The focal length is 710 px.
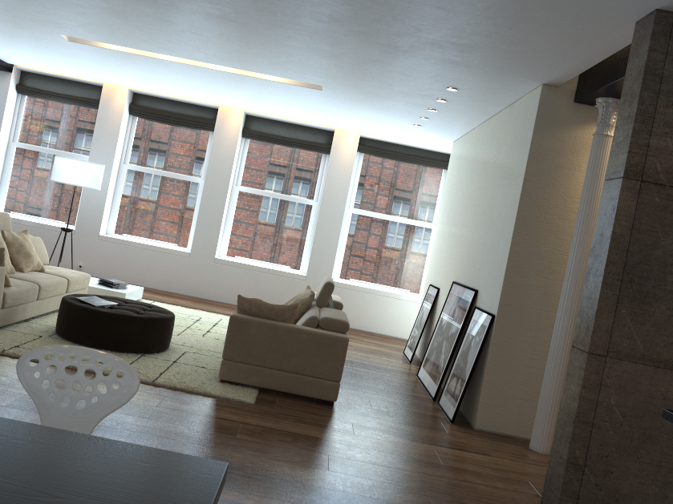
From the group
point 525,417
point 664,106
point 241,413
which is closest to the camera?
point 664,106

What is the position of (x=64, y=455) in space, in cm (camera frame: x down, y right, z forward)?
(51, -68, 177)

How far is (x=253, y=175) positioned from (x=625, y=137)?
7.87 m

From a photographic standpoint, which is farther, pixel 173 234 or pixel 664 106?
pixel 173 234

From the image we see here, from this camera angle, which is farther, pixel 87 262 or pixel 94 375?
pixel 87 262

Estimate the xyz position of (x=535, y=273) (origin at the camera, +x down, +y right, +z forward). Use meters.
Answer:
(0.18, 1.69, 6.12)

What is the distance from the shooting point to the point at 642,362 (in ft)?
13.4

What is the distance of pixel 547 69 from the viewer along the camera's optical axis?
5.61 m

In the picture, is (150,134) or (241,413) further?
(150,134)

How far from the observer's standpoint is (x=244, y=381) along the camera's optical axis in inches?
230

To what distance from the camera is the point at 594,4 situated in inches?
162

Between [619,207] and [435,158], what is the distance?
741cm

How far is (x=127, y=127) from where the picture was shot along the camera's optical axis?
1125 centimetres

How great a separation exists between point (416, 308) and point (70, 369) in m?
6.62

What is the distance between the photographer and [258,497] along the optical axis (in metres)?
3.68

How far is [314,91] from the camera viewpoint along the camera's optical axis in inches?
327

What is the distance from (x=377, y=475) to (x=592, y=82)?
3.51 metres

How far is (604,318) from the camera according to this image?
4063mm

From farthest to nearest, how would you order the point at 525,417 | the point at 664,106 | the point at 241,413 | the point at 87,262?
the point at 87,262 → the point at 525,417 → the point at 241,413 → the point at 664,106

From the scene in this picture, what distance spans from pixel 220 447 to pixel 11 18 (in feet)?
18.2

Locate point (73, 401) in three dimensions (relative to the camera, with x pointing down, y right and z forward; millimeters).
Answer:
(517, -907, 2438)

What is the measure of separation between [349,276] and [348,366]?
366 cm

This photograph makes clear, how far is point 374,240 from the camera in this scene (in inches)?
449
